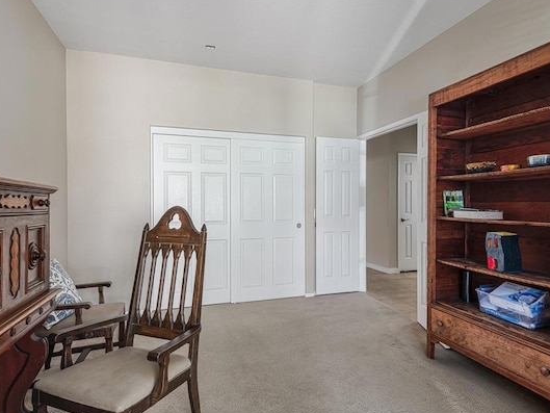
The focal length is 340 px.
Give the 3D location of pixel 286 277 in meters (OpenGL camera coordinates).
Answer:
(0.16, -0.92, -4.46)

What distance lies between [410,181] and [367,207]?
0.96 metres

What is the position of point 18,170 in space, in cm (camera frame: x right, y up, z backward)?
(-184, 26, -256)

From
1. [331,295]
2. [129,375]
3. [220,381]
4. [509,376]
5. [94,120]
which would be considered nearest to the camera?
[129,375]

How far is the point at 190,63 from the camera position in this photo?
403cm

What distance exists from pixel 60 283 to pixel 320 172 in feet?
10.2

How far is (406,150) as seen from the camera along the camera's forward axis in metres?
6.09

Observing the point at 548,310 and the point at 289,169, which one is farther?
the point at 289,169

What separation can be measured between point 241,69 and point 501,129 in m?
2.89

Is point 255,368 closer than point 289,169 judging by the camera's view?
Yes

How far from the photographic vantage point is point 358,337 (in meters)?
3.08

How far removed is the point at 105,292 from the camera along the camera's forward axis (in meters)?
3.85

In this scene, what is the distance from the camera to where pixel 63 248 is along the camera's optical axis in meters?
3.60

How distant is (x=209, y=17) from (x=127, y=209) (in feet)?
7.21

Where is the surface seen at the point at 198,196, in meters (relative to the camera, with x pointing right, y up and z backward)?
(-0.91, 0.13, -4.12)

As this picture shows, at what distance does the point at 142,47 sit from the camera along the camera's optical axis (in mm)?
3620

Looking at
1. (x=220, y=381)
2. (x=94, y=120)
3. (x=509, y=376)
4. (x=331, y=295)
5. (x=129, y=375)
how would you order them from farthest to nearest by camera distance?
(x=331, y=295), (x=94, y=120), (x=220, y=381), (x=509, y=376), (x=129, y=375)

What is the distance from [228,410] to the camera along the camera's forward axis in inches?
81.2

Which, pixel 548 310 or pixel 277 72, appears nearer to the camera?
pixel 548 310

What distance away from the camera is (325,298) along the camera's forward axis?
14.5 ft

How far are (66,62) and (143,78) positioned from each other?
749 mm

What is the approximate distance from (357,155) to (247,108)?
1613mm

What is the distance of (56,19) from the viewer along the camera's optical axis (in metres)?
3.08
